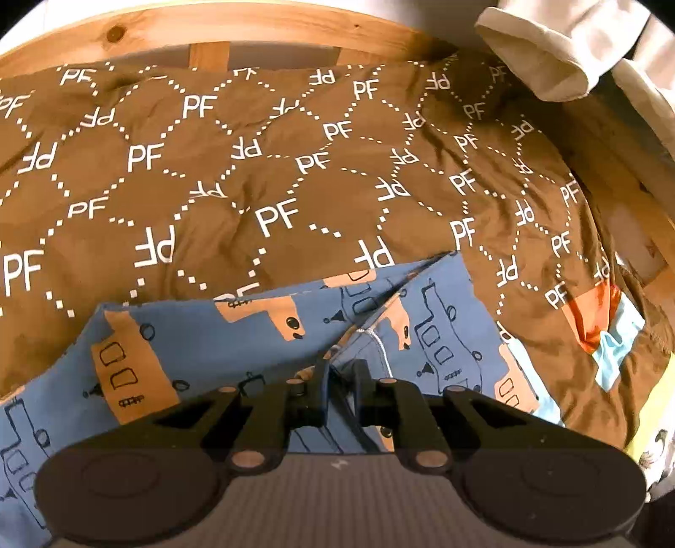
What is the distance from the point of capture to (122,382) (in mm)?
143

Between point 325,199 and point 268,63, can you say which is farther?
point 268,63

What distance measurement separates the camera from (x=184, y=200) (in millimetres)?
204

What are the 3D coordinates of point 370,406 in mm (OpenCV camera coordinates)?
(9, 35, 90)

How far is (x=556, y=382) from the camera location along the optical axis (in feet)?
0.800

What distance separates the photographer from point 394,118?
322mm

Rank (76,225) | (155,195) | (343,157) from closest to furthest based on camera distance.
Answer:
1. (76,225)
2. (155,195)
3. (343,157)

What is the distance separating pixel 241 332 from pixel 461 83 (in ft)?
1.267

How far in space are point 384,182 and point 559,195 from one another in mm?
230

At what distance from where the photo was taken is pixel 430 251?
0.803ft

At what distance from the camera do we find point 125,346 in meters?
0.150

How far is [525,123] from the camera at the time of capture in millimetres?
310

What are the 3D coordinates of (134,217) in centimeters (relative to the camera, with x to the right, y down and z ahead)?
(-14.0, -5.0, 17.4)

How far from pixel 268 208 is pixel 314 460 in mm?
194

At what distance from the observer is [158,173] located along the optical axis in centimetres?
21.2

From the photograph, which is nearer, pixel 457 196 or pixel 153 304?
pixel 153 304

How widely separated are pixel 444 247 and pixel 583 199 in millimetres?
232

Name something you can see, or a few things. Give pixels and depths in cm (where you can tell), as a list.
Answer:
- pants (236,342): 17.7 cm
- white pillow (544,55)
